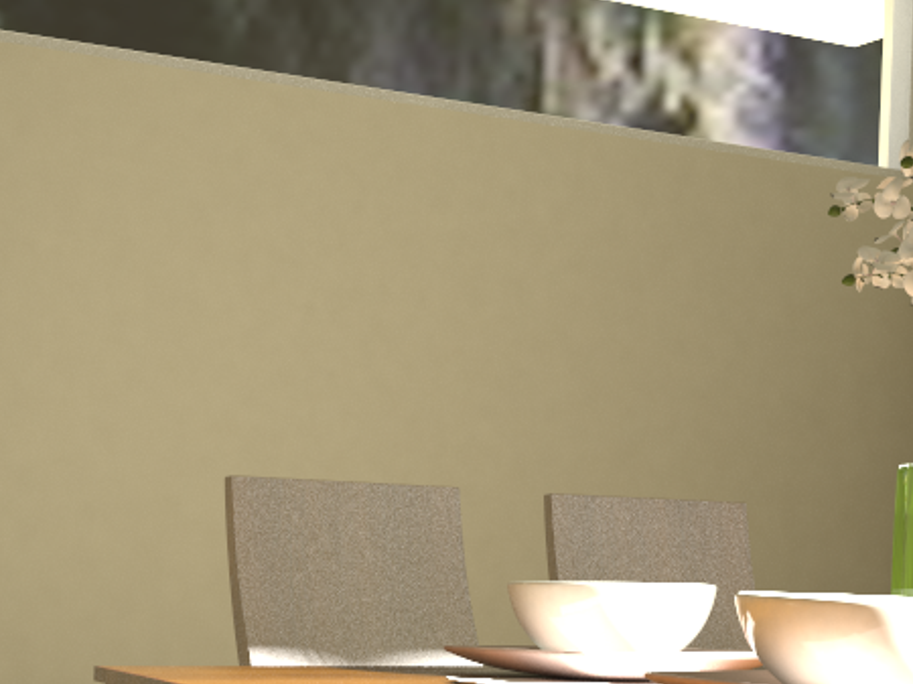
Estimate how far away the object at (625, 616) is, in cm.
204.7
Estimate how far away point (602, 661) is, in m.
2.024
